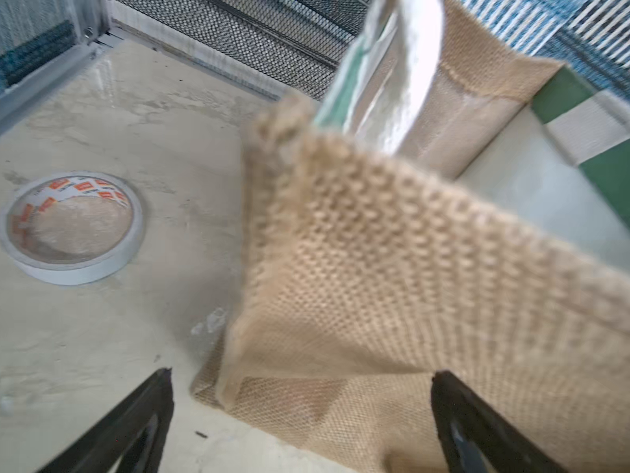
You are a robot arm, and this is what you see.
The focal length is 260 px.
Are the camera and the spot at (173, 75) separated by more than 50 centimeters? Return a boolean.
false

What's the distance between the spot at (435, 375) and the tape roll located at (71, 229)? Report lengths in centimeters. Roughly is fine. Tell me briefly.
Just about 28 centimeters.

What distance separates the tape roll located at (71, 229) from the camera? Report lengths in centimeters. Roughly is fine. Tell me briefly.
Maybe 22 centimeters.

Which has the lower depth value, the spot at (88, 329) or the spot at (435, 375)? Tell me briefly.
The spot at (435, 375), I think.

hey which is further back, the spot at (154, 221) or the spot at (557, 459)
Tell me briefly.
The spot at (154, 221) is the more distant one.

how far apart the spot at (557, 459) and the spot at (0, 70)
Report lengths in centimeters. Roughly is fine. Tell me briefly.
It comes to 55 centimeters.

